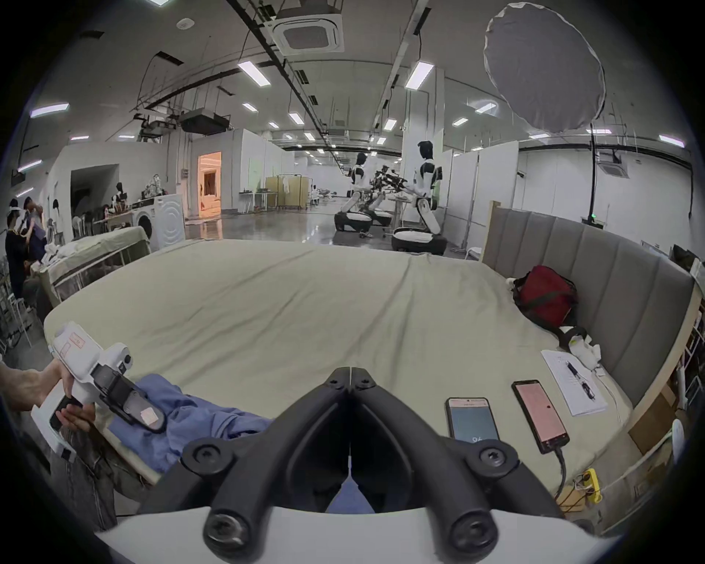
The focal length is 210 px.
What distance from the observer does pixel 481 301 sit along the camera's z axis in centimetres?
61.9

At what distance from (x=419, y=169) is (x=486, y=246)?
1.676 metres

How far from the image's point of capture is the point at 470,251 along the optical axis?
1630 mm

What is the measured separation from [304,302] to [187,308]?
32.7 centimetres

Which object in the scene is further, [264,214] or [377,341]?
[264,214]

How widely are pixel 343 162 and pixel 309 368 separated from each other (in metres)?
7.899

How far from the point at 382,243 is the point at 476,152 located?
89.62 inches

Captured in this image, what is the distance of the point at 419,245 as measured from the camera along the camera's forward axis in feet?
8.086

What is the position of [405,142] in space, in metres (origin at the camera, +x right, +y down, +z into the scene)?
(1.508, -4.004, 4.994)

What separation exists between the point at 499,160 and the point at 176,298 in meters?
3.433

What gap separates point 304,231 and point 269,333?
4052 mm

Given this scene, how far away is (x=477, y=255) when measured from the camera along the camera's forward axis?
5.006 feet

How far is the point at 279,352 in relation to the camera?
0.358 metres

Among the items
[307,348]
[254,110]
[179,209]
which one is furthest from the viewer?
[254,110]

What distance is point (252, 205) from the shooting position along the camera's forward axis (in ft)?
21.267

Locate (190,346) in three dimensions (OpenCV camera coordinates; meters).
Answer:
(-0.328, 0.129, 0.326)

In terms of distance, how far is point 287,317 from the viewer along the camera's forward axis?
0.465 m

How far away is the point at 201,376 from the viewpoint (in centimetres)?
26.9

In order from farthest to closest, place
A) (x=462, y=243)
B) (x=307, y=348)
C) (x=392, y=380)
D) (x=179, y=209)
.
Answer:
(x=462, y=243) > (x=179, y=209) > (x=307, y=348) > (x=392, y=380)

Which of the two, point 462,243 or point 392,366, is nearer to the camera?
point 392,366

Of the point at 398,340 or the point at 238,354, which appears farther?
the point at 398,340

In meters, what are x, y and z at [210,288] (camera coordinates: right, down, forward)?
(-0.449, 0.018, 0.560)

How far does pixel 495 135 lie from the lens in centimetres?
519.2
